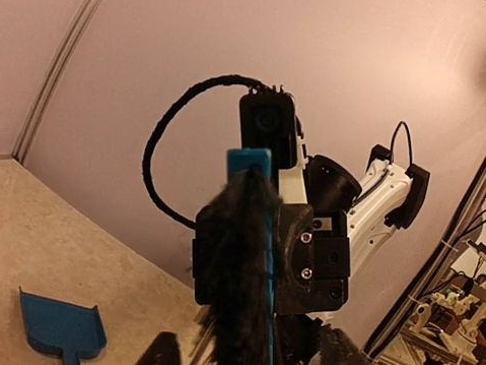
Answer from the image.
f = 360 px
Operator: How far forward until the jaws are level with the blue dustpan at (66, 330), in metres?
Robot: 0.212 m along the approach axis.
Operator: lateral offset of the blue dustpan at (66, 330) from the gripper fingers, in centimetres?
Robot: My estimate is 24.6 cm left.
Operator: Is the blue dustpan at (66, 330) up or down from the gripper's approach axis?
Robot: Move the gripper down.
